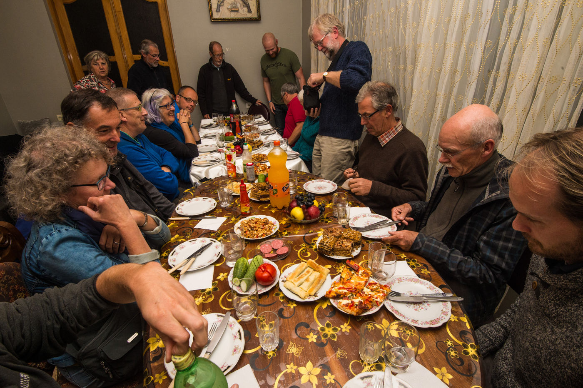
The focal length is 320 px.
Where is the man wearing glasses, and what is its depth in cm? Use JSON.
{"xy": [466, 214], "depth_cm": 120.0}
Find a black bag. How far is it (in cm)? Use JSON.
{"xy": [111, 345], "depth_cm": 99.3}
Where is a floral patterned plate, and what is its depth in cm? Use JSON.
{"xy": [223, 346], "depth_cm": 82.6}
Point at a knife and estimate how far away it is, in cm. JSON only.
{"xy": [424, 298], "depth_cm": 90.8}
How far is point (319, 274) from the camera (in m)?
1.004
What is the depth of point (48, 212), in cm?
96.8
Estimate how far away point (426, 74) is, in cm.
194.5
